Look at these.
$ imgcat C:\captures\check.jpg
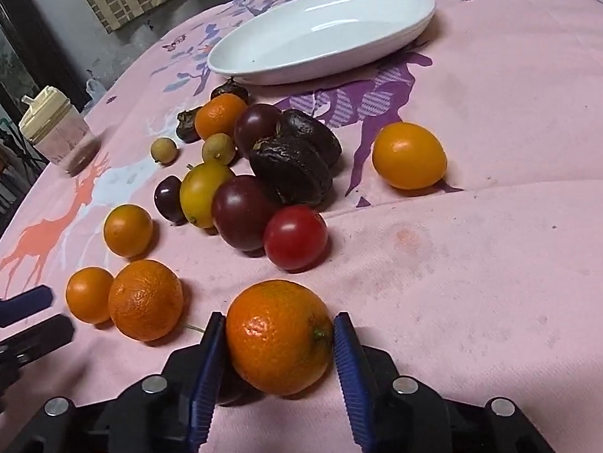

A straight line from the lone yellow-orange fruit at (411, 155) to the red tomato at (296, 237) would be 0.068 m long.
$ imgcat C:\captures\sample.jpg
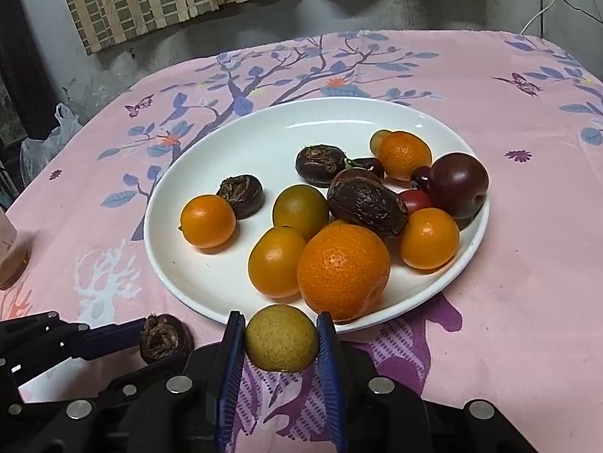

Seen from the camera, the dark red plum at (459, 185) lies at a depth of 0.176 m.
